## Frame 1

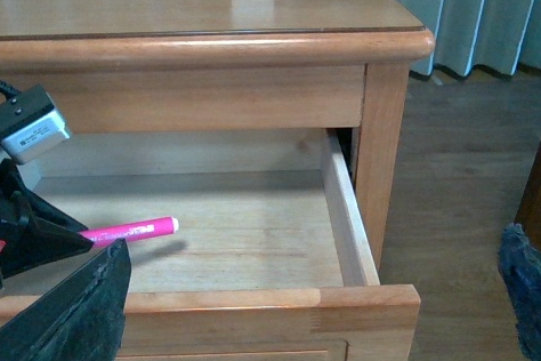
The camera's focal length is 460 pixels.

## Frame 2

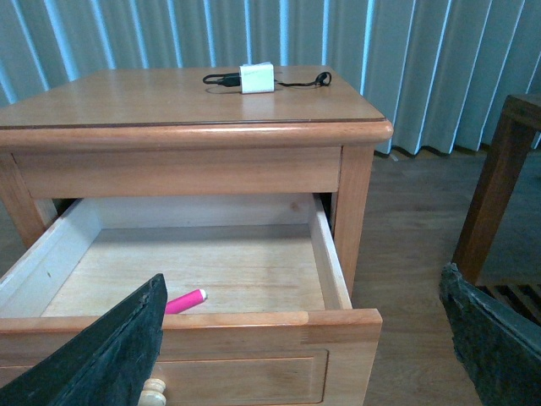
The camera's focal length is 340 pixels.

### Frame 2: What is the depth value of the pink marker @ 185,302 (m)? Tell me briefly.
The camera is 0.391m from the pink marker @ 185,302.

